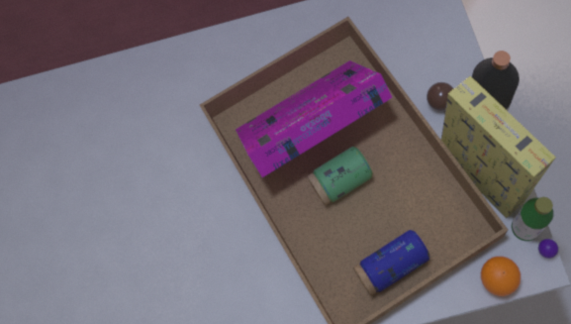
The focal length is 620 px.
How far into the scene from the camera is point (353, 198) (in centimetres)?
134.8

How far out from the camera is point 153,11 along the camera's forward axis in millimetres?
1460

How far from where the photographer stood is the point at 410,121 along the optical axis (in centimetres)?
138.2

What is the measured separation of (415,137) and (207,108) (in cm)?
47.8

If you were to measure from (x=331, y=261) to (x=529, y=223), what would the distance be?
41.5 centimetres

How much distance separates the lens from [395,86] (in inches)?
53.23

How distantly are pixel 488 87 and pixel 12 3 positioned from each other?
998 mm

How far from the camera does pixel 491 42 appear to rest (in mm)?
2105

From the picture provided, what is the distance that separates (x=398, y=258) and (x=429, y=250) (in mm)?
103

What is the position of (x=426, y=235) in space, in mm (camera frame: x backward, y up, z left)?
(-1294, -156, -299)

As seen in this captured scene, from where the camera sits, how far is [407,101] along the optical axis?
52.34 inches

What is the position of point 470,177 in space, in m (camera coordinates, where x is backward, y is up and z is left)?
(-1.293, -0.034, -0.396)

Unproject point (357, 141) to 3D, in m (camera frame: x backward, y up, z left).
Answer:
(-1.389, 0.047, -0.165)

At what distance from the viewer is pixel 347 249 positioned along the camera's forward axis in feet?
4.313

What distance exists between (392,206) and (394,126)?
18.8cm

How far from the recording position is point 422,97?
1.399m

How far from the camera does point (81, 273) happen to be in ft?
4.619
